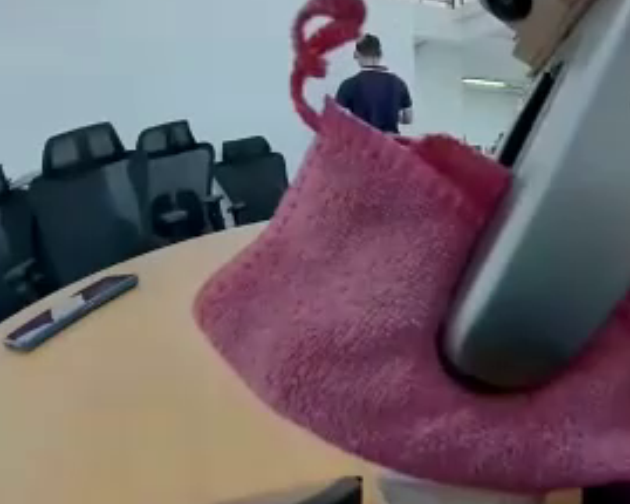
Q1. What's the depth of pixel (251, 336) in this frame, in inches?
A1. 4.0 in.

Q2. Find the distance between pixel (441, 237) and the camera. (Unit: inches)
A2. 3.0 in.

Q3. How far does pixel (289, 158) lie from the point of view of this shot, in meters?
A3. 3.089 m.

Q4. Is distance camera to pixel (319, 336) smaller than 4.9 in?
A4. Yep.

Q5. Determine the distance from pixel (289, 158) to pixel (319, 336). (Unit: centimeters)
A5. 310.9 cm.

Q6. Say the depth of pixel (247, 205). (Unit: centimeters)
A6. 272.9 cm.

